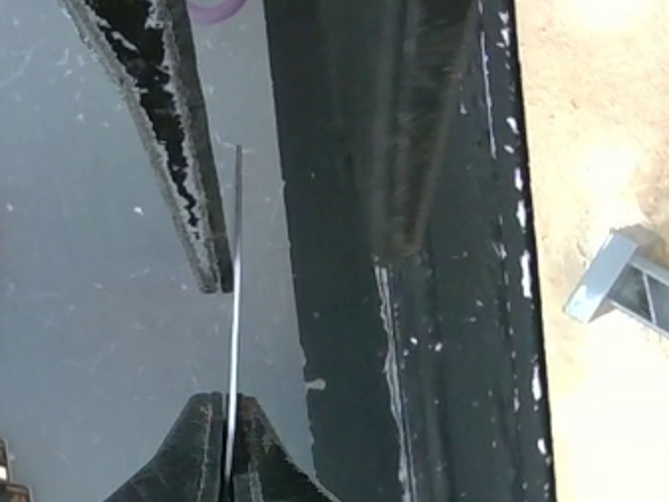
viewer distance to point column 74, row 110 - 44 cm
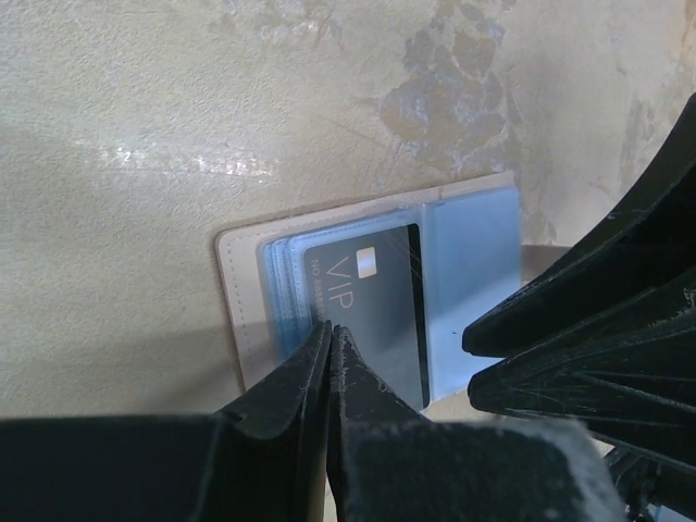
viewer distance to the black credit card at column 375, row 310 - 17 cm
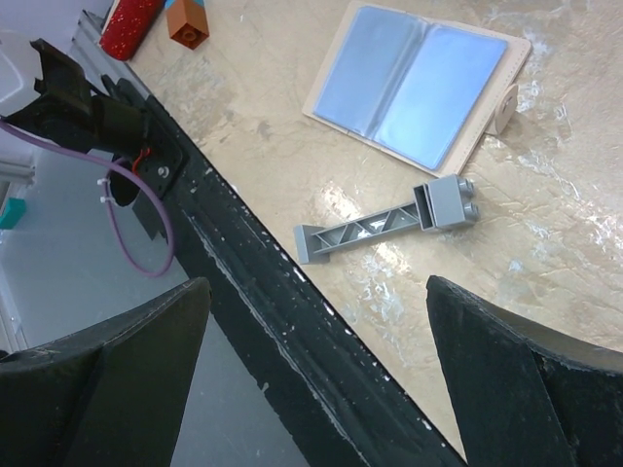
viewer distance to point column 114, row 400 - 8 cm
